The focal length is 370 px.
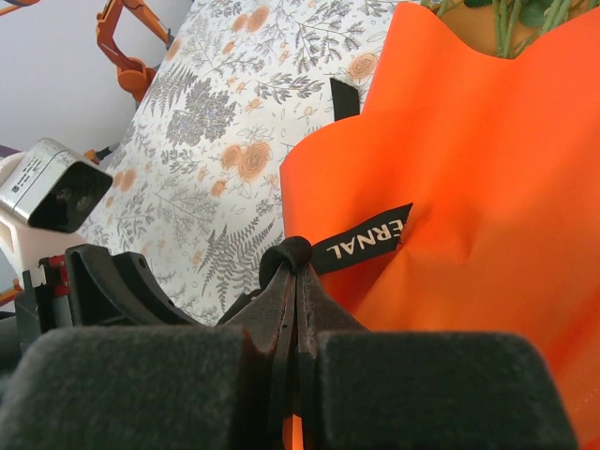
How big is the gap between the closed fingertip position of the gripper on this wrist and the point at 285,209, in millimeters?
109

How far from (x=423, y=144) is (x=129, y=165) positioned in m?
0.50

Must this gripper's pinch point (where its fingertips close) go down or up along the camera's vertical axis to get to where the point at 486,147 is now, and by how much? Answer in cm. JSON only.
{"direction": "up", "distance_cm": 5.9}

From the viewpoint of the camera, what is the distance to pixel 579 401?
139 millimetres

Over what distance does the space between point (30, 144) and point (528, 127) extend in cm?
72.4

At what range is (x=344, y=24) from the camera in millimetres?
372

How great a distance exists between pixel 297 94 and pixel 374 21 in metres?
0.10

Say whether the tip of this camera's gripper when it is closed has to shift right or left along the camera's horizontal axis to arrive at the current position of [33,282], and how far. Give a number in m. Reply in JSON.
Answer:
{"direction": "left", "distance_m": 0.123}

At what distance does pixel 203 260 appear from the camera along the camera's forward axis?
394 millimetres

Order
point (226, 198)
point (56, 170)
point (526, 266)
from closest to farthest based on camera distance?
point (526, 266), point (56, 170), point (226, 198)

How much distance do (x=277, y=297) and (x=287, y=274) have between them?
25 mm

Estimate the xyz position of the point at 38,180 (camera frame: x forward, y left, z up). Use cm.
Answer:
(18.9, 13.6, 2.2)

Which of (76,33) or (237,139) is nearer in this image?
(237,139)

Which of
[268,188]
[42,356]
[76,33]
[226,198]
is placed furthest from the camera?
[76,33]

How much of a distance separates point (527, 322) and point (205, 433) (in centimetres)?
16.2

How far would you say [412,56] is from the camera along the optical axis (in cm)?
24.4

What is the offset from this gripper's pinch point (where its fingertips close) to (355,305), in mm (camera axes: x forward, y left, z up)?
(61, -32, -27)

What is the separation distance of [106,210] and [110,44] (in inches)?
11.70

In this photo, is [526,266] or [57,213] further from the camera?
[57,213]

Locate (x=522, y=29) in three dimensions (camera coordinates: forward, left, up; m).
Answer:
(0.246, -0.149, 0.131)

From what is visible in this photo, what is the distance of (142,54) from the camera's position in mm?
676

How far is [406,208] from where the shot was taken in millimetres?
219

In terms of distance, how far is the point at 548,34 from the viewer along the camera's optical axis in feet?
0.62

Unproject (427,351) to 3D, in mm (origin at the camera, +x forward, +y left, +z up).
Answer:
(33, -11, -12)

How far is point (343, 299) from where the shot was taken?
212 mm

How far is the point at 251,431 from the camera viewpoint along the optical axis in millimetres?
46

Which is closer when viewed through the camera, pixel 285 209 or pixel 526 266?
pixel 526 266
